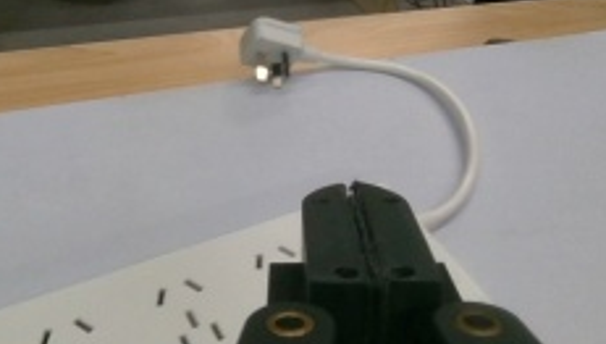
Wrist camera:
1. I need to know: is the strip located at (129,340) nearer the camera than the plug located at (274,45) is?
Yes.
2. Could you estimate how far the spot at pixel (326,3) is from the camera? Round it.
72 in.
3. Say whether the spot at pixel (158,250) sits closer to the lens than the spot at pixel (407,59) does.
Yes.
